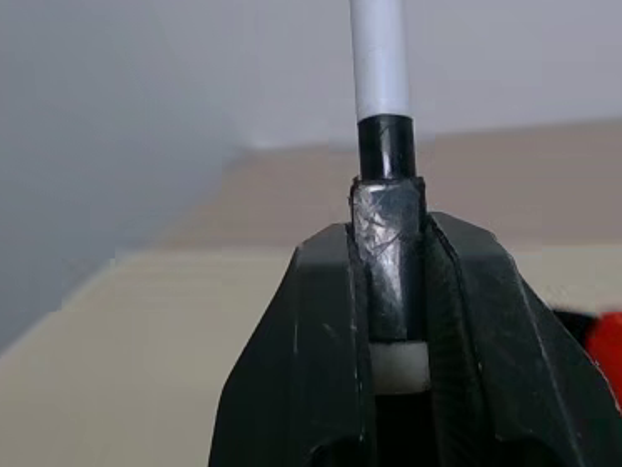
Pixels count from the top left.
Question: what is the distance from camera to pixel (74,302) minus the distance to pixel (354,361)
Roughly is fine.
Answer: 0.41 metres

Question: Say the depth of pixel (329,366). Roughly is fine.
Answer: 0.07 metres

Question: How long would a straight line from pixel (354,361) to pixel (404,292) be? Roughly is fine.
Answer: 0.03 metres

Question: Camera distance of pixel (439,369)? Roughly is fine.
Answer: 0.08 metres

Question: Say the depth of pixel (327,271). Roughly is fine.
Answer: 0.08 metres

Question: Depth estimate for pixel (294,272), please. Roughly is fine.
Answer: 0.08 metres

